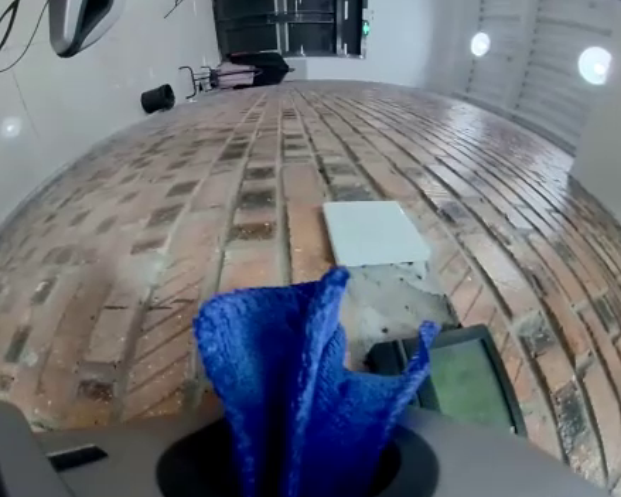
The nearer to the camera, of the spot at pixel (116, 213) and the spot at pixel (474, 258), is the spot at pixel (474, 258).
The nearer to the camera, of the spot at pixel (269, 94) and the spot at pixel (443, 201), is the spot at pixel (443, 201).
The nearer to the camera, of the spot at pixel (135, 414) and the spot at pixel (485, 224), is the spot at pixel (135, 414).
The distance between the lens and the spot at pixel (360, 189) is 28 cm.
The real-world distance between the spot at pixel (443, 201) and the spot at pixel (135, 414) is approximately 38 cm.
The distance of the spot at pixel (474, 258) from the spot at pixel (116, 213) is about 49 cm.
